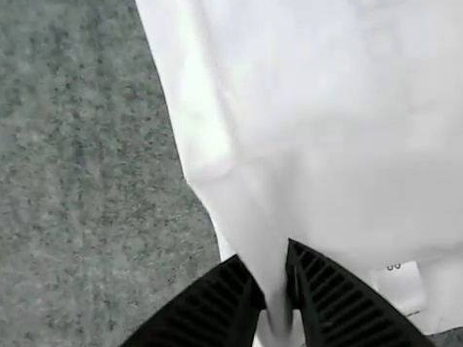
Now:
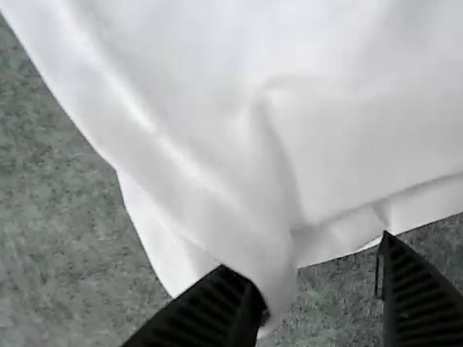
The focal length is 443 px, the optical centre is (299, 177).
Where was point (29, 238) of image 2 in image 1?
[109, 285]
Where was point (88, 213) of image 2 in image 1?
[172, 269]
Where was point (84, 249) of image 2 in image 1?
[158, 302]
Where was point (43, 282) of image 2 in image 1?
[109, 329]
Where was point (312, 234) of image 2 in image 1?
hidden
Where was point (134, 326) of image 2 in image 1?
out of view
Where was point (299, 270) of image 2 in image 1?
out of view
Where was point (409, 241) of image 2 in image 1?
[458, 338]
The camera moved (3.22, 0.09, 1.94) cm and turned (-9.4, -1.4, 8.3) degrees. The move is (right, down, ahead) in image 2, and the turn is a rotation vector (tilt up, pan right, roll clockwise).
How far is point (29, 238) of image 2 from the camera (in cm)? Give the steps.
Same point in image 1: (109, 285)
Lens distortion: small
With the camera's turn undone = (109, 285) rotated by (9.4, 1.4, -8.3) degrees = (139, 234)
Shift in x = 139 - 29 = 110 px
Pixels from centre = 139 - 299 = -160 px
Depth = (focal length * move right - pixels from centre * move ahead) / shift = (443 * 3.22 - (-160) * 1.94) / 110 = (1426.46 - (-310.4)) / 110 = 1736.86 / 110 = 15.8 cm
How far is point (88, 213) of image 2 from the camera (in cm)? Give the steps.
Same point in image 1: (172, 269)
Lens distortion: small
With the camera's turn undone = (172, 269) rotated by (9.4, 1.4, -8.3) degrees = (195, 211)
Shift in x = 195 - 88 = 107 px
Pixels from centre = 195 - 299 = -104 px
Depth = (focal length * move right - pixels from centre * move ahead) / shift = (443 * 3.22 - (-104) * 1.94) / 107 = (1426.46 - (-201.76)) / 107 = 1628.22 / 107 = 15.2 cm
